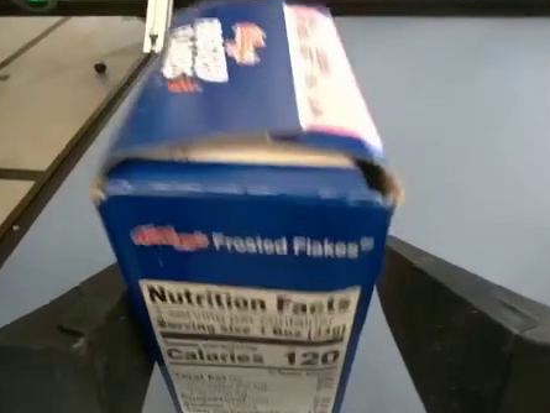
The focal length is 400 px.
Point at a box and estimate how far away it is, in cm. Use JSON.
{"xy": [247, 215], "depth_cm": 5.6}
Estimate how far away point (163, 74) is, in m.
0.071
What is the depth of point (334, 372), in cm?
8.0
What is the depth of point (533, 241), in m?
0.196
